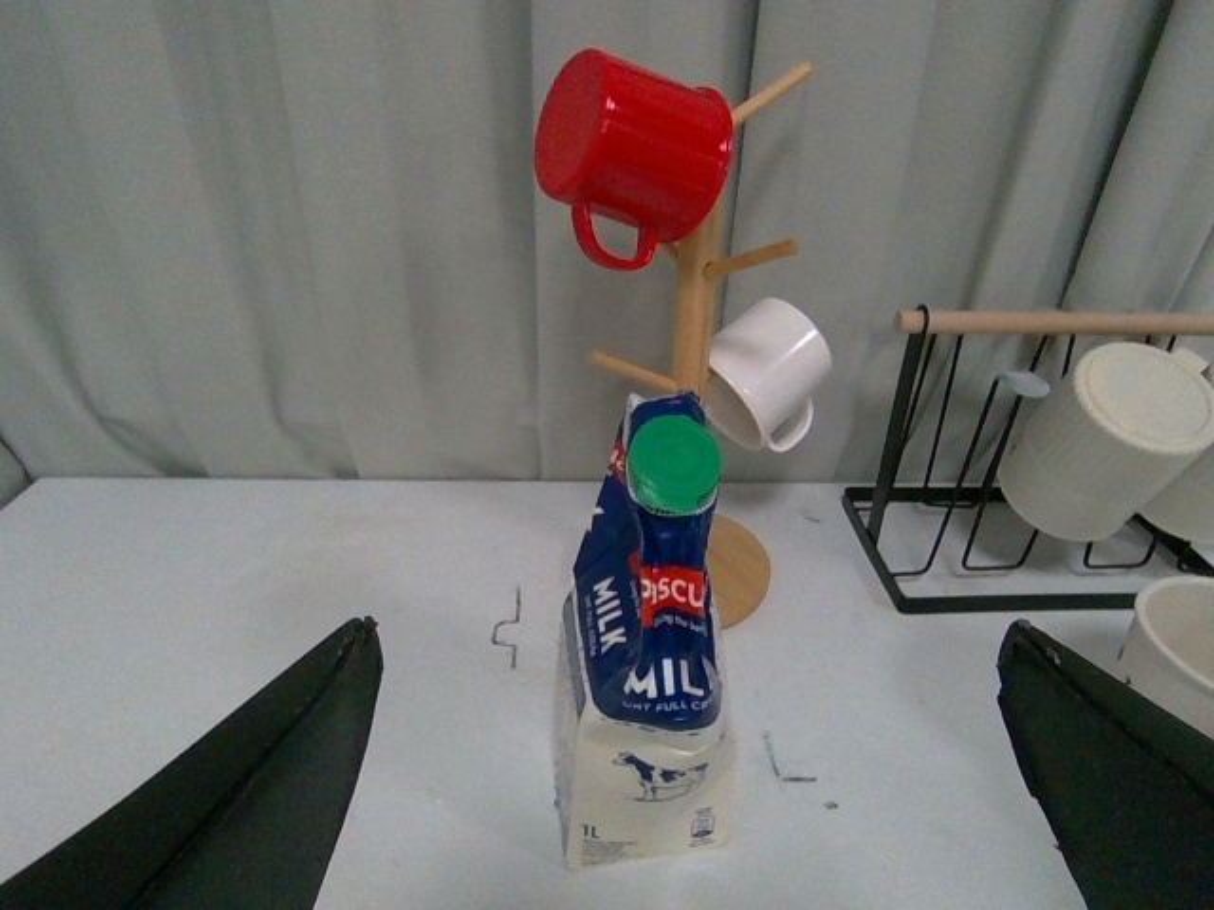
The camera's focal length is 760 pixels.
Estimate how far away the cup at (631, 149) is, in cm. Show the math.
True span: about 8.3 cm
Endpoints: (593, 260), (657, 75)
Apparent span = sqrt((657 - 593)^2 + (260 - 75)^2) = 196 px
Depth = focal length * true span / apparent span = 760 * 8.3 / 196 = 32.2 cm
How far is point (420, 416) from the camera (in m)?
0.56
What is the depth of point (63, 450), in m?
0.59
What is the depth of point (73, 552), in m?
0.53
